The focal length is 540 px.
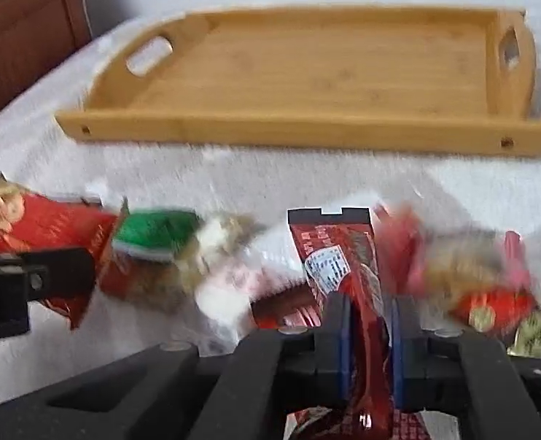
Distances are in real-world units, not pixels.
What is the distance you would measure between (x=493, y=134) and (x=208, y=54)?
0.322 metres

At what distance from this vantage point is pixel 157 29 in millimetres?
537

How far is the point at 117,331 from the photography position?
0.937ft

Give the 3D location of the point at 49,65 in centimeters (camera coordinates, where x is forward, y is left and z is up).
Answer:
(73.2, 33.4, 21.6)

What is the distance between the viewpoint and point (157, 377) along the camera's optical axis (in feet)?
0.273

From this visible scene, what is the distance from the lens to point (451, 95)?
392mm

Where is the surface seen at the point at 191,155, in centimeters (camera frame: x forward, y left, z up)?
(39.7, 5.9, 4.7)

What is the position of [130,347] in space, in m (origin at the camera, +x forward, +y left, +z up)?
(0.276, 0.075, -0.067)

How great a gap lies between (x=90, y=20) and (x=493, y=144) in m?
0.802

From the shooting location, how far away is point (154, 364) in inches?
3.48

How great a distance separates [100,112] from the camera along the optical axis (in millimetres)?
419

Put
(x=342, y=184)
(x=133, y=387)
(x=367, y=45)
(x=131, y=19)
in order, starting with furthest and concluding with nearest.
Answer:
(x=131, y=19) → (x=367, y=45) → (x=342, y=184) → (x=133, y=387)

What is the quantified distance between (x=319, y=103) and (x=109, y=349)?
9.49 inches

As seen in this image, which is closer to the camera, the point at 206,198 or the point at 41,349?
the point at 41,349

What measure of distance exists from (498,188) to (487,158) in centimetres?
3.1

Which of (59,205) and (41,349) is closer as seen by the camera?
(59,205)

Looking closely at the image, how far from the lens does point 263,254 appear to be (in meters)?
0.305

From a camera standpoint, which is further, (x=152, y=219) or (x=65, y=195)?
(x=65, y=195)

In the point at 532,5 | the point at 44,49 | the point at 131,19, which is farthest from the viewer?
the point at 131,19

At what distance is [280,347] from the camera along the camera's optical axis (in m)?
0.094

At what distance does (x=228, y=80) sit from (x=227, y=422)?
1.413ft

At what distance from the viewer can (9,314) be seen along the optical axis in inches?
5.63

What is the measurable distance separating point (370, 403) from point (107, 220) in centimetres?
15.2
